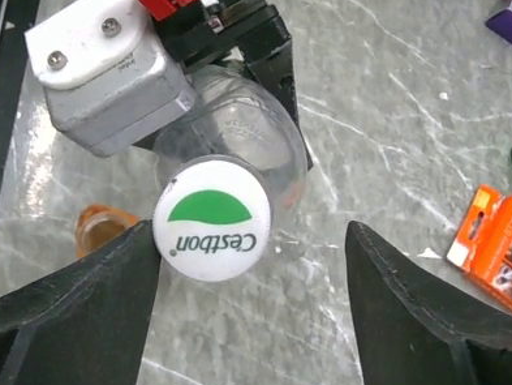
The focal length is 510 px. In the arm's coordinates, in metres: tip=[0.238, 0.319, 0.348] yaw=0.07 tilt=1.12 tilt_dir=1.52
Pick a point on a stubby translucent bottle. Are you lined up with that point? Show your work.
Stubby translucent bottle: pixel (235, 137)
Spot straight below the gripper: (250, 234)
Error right in the image: about -0.001 m
Error up in the image: about 0.037 m
Image right, in the arm's axes = (cos(yaw), sin(yaw)) = (cos(0.07), sin(0.07)) = (0.998, 0.070)
Image up, in the arm's axes = (-sin(yaw), cos(yaw)) = (-0.070, 0.998)
Move = error right * image right + error up * image up = -0.001 * (0.998, 0.070) + 0.037 * (-0.070, 0.998) = (-0.004, 0.037) m
Target = tip + move = (0.238, 0.319) + (-0.004, 0.037) = (0.234, 0.356) m
Distance to move = sqrt((-0.004)^2 + 0.037^2) = 0.037 m
Lined up (within 0.02 m)? 0.037 >= 0.02, so no
